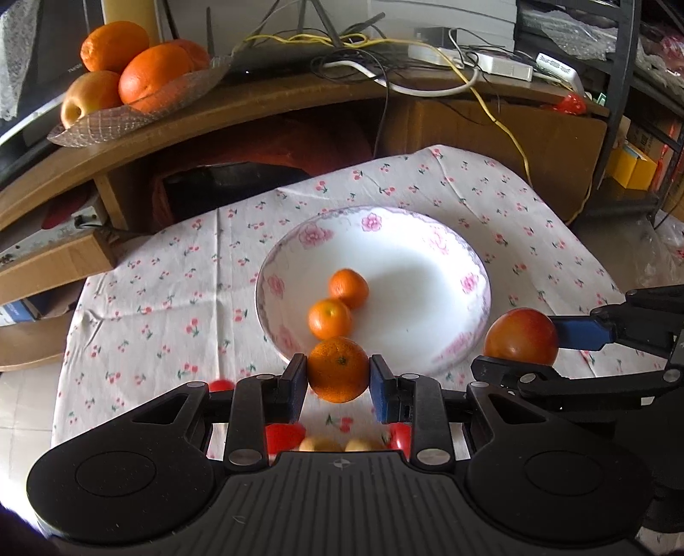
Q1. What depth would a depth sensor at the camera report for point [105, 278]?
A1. 31.0 cm

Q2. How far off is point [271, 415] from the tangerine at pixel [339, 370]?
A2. 4.5 cm

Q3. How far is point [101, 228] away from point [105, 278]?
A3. 6.1 cm

